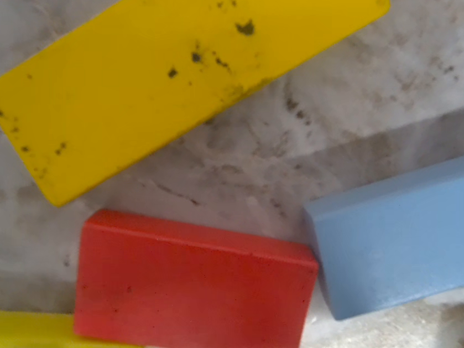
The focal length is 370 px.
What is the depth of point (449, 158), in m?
0.107
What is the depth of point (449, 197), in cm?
9.3
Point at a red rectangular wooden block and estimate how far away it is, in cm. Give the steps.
Pixel: (194, 286)
Edges: (78, 270), (309, 305)
Span in pixels = √((309 − 78)² + (305 − 270)²) = 234 px
Real span ≈ 6.1 cm
Distance from the camera = focal length × real span / span in pixels = 370 × 6.1 / 234 = 9.6 cm
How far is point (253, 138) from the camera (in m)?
0.105
